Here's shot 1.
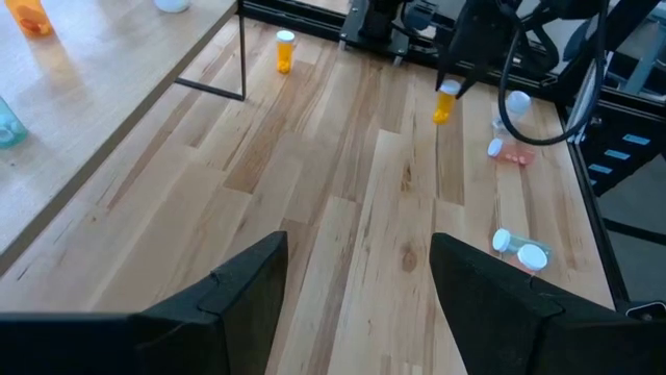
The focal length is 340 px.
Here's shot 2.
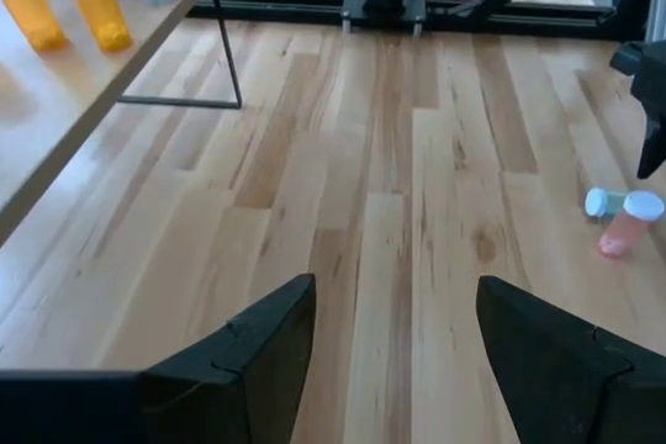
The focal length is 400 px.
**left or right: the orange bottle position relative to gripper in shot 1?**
left

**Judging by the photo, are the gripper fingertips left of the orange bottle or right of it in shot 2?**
right

